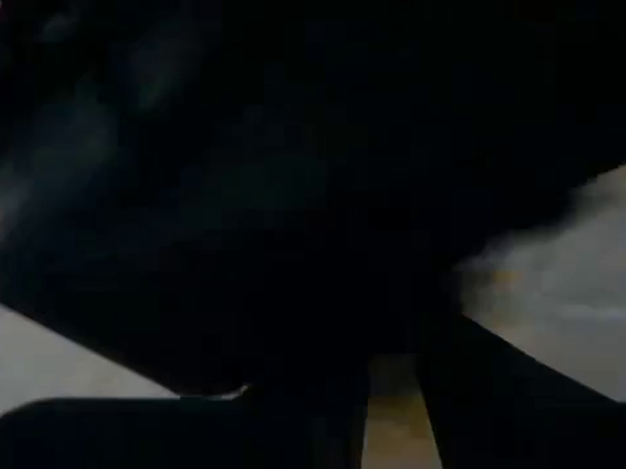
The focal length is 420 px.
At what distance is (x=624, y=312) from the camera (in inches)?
7.75

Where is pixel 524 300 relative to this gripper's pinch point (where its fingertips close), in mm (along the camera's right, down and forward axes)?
(95, 16, 110)

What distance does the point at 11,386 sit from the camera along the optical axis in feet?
0.954

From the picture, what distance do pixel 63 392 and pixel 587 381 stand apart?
0.296m

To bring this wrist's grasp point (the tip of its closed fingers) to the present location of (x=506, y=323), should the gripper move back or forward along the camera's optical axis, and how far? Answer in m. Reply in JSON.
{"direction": "forward", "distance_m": 0.105}

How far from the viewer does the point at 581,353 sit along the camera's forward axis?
19.0 cm

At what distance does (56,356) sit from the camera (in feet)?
0.977

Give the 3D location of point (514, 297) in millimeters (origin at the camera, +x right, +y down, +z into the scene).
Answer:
(110, 35, 222)

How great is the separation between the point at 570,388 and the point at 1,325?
0.396 m

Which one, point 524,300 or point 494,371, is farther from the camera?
point 524,300

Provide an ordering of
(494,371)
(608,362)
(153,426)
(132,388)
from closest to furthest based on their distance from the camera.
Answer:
1. (153,426)
2. (494,371)
3. (608,362)
4. (132,388)

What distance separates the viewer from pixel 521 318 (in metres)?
0.212

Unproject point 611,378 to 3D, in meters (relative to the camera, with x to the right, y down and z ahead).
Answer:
(0.136, 0.066, 0.179)

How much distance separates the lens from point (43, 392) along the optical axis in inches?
10.93

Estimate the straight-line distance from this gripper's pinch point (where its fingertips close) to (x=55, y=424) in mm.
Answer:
83

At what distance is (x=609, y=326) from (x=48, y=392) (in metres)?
0.326

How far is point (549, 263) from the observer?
22.9 centimetres

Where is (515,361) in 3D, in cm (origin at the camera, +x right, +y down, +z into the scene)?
(3.4, 2.1, 6.7)

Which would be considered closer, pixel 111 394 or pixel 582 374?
pixel 582 374

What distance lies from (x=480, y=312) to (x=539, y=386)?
6.90 inches

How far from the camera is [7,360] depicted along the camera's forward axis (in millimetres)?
310

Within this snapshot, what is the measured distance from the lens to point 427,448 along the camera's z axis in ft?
0.592

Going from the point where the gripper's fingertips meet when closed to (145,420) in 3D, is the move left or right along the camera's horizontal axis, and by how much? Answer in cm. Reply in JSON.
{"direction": "left", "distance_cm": 3.4}

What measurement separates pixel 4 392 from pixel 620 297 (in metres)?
0.373

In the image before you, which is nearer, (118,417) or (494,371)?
(118,417)

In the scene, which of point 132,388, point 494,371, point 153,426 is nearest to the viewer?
point 153,426

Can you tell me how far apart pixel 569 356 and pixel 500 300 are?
0.044 metres
